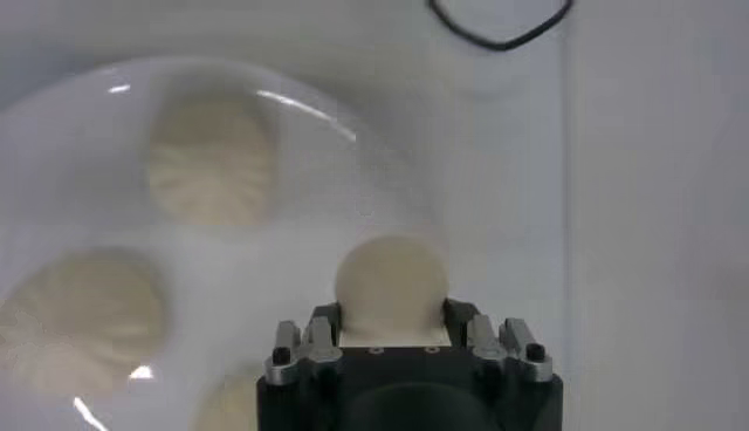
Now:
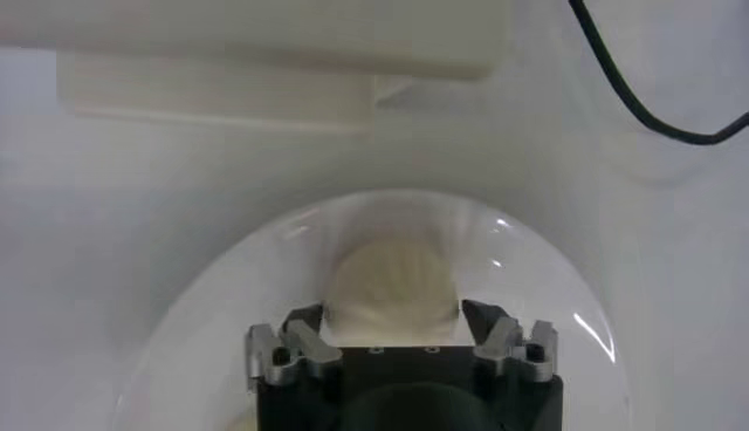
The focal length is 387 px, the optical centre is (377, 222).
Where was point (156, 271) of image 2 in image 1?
out of view
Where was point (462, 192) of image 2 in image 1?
[292, 78]
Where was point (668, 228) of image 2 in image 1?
[486, 132]
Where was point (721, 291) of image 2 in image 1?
[530, 190]
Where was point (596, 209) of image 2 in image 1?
[420, 107]
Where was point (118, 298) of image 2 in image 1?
out of view
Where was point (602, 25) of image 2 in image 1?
out of view
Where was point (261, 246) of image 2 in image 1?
[71, 95]
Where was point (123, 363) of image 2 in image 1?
out of view
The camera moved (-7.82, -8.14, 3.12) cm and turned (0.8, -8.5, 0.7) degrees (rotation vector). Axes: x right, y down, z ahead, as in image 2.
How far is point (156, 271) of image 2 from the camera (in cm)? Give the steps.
In image 1: out of view, so can't triangulate
Estimated depth ≈ 22.0 cm
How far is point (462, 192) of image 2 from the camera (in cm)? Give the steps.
In image 1: (292, 78)
Lens distortion: small
Corrected for the turn = (292, 78) rotated by (-0.8, 8.5, -0.7) degrees = (349, 88)
Parallax in x = 349 - 462 = -113 px
Pixels from centre = 349 - 377 = -28 px
Depth = (focal length · move right - pixels from centre · move ahead) / parallax = (387 · (-7.82) - (-28) · 3.12) / (-113) = (-3026.34 - (-87.36)) / (-113) = -2938.98 / (-113) = 26.0 cm
